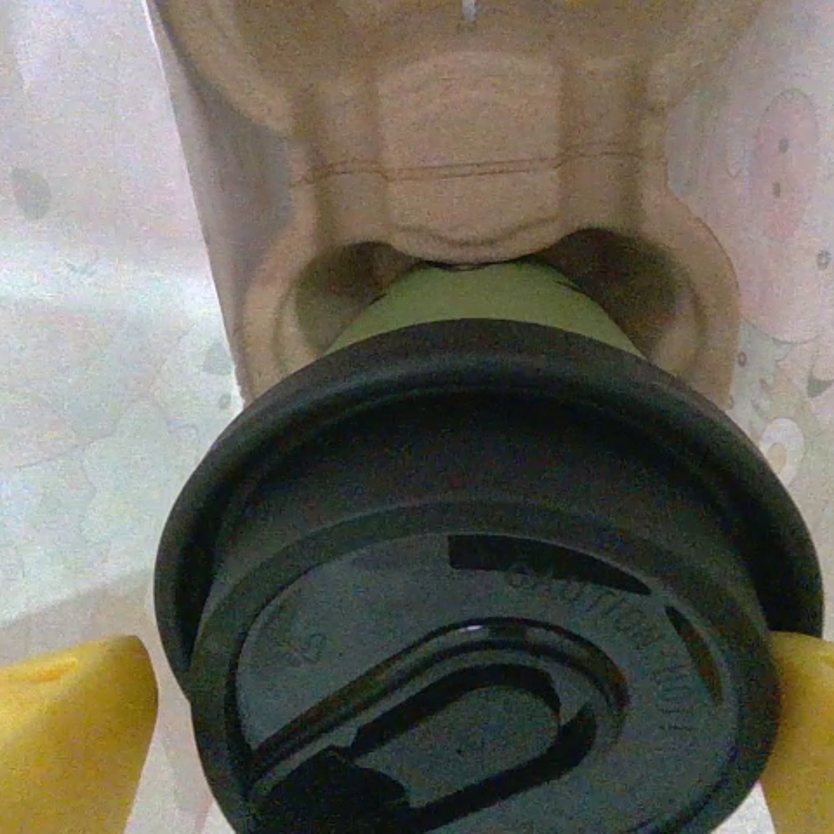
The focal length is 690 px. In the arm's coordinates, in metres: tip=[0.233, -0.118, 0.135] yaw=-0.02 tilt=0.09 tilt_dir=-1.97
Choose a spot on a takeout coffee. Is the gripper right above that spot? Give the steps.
Takeout coffee: at (485, 608)
Where the gripper would land: (445, 670)
Offset right in the image ≈ 0.005 m
Offset up in the image ≈ 0.023 m
Image right, in the arm's axes = (cos(yaw), sin(yaw)) = (cos(-0.02), sin(-0.02)) = (1.000, -0.020)
Image up, in the arm's axes = (-sin(yaw), cos(yaw)) = (0.020, 1.000)
Move = offset right × image right + offset up × image up = 0.005 × (1.000, -0.020) + 0.023 × (0.020, 1.000) = (0.005, 0.023) m
Target = tip + move = (0.233, -0.118) + (0.005, 0.023) = (0.238, -0.095) m
Length of the move = √(0.005² + 0.023²) = 0.024 m
Lined up (within 0.02 m)? 0.024 ≥ 0.02, so no
